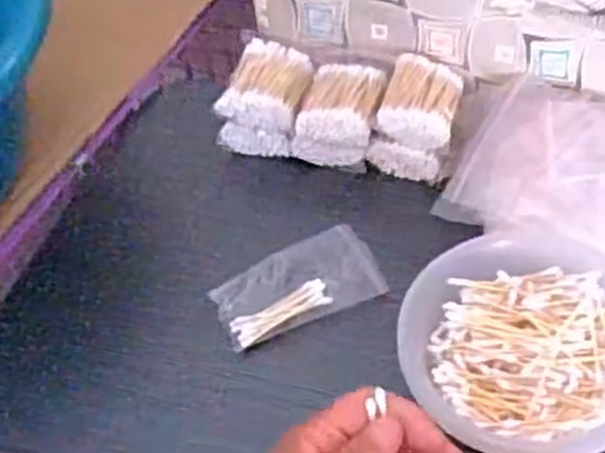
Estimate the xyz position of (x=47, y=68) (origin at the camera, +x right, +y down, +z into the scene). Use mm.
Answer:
(-296, -182, 1035)

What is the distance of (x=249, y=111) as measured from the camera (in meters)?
0.66

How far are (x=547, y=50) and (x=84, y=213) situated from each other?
40.4 cm

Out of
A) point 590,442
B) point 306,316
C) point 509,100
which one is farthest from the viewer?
point 509,100

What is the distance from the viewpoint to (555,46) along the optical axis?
24.41 inches

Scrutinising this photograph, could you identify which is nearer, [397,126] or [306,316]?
[306,316]

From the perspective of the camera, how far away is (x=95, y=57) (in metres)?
1.05

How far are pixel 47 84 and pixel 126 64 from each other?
0.10 m

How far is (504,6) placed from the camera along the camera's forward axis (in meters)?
0.61

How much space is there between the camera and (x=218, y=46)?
0.81 meters

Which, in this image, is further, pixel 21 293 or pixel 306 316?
pixel 21 293

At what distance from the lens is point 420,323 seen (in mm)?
511

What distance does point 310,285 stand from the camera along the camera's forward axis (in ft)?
1.92

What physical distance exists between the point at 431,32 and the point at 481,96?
67 millimetres

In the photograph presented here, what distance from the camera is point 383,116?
640 millimetres

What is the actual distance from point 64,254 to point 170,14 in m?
0.46

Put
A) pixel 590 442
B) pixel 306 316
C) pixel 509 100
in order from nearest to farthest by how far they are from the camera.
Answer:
1. pixel 590 442
2. pixel 306 316
3. pixel 509 100

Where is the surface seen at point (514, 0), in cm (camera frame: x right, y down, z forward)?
(16.2, -16.8, 60.4)

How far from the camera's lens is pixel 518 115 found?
0.61m

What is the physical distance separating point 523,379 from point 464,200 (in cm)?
17.9

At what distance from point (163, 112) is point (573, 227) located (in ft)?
1.28

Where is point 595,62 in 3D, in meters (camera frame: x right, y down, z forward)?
(0.233, -0.128, 0.617)
